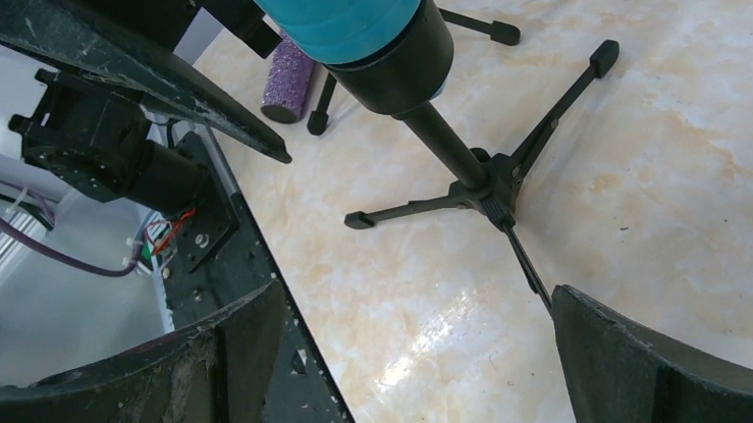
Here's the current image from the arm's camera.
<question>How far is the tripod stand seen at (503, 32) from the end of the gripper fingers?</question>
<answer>24.3 cm</answer>
